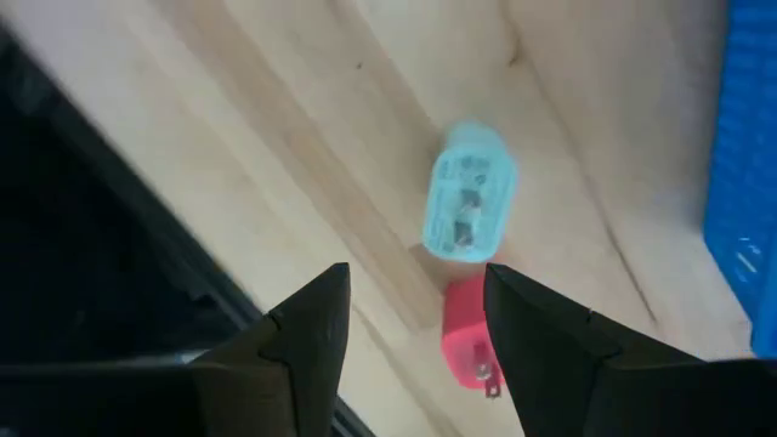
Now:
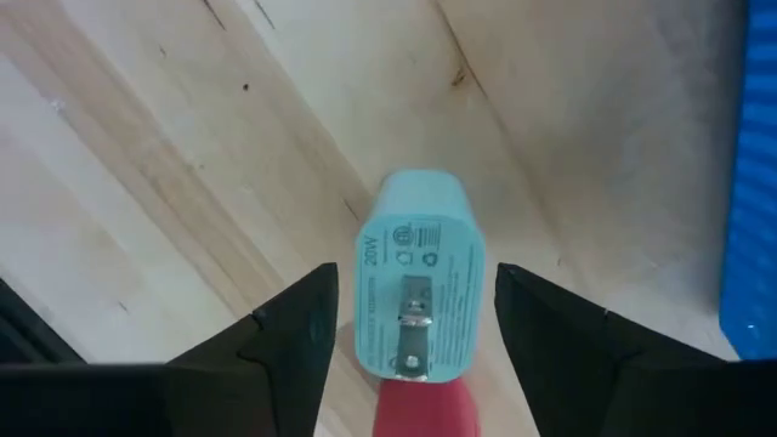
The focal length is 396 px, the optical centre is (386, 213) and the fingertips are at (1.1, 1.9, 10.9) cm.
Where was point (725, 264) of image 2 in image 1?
[709, 193]
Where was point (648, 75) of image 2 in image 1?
[656, 56]
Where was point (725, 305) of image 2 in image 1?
[708, 226]
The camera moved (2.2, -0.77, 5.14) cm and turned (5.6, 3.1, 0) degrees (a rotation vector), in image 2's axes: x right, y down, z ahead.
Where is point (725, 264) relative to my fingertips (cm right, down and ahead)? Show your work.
Match in image 1: (709, 193)
Lens distortion: small
Corrected for the turn = (709, 193) rotated by (-5.6, -3.1, 0) degrees = (675, 232)
Parallax in x = 675 − 725 = -50 px
Pixels from centre = 675 − 386 = 289 px
Depth = (focal length × move right − pixels from centre × move ahead) ÷ parallax = (396 × 2.2 − 289 × 5.14) ÷ (-50) = (871.2 − 1485.46) ÷ (-50) = -614.26 ÷ (-50) = 12.3 cm
Right of the camera ≈ 10.7 cm
Down from the camera ≈ 1.6 cm
From the fingertips = (right, down, depth) − fingertips = (10.7, 1.6, 12.3) − (1.1, 1.9, 10.9) = (9.6, -0.3, 1.4) cm
Between the fingers? no
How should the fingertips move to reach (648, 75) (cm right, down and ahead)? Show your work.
Match in image 1: (656, 56)
Lens distortion: small
Corrected for the turn = (656, 56) rotated by (-5.6, -3.1, 0) degrees = (618, 104)
Parallax in x = 618 − 648 = -30 px
Pixels from centre = 618 − 386 = 232 px
Depth = (focal length × move right − pixels from centre × move ahead) ÷ parallax = (396 × 2.2 − 232 × 5.14) ÷ (-30) = (871.2 − 1192.48) ÷ (-30) = -321.28 ÷ (-30) = 10.7 cm
Right of the camera = (x − centre x) × depth ÷ focal length = (648 − 386) × 10.7 ÷ 396 = 7.1 cm
Down from the camera = (y − centre y) × depth ÷ focal length = (75 − 213) × 10.7 ÷ 396 = -3.7 cm
From the fingertips = (right, down, depth) − fingertips = (7.1, -3.7, 10.7) − (1.1, 1.9, 10.9) = (6.0, -5.6, -0.2) cm
Between the fingers? no
